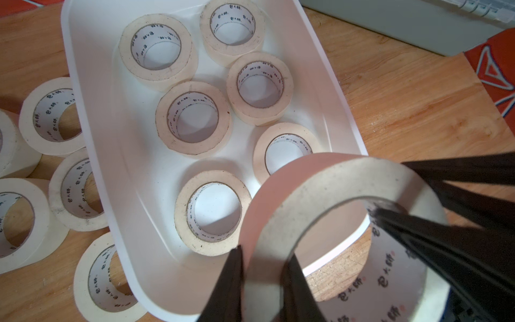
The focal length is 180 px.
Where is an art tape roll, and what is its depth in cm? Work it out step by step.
Location: (159, 72)
Edges: (141, 17), (174, 84)
Size in the image = √((174 − 141)² + (84 − 17)²) = 75 px
Physical size ≈ 12.0 cm
Distance = focal length × physical size ÷ size in the image = 180 × 12.0 ÷ 75 = 28.8 cm
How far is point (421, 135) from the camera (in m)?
0.362
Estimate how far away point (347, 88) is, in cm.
36.2
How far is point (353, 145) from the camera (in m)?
0.262
